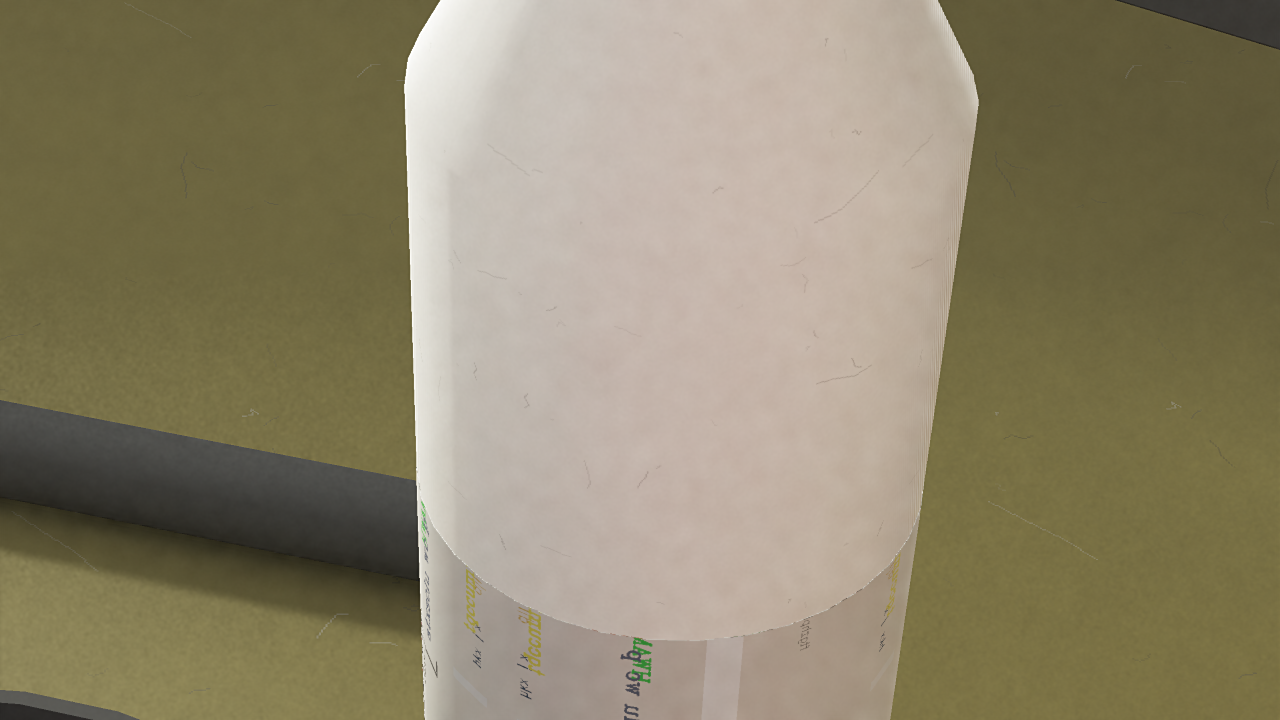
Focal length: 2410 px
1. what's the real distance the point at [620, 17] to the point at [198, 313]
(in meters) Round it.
0.39 metres
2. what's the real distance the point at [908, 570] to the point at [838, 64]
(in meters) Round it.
0.11 metres
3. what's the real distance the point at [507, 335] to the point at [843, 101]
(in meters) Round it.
0.06 metres
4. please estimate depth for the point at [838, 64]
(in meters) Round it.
0.34 metres
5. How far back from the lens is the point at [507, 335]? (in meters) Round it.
0.36 metres
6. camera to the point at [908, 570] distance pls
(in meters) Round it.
0.42 metres
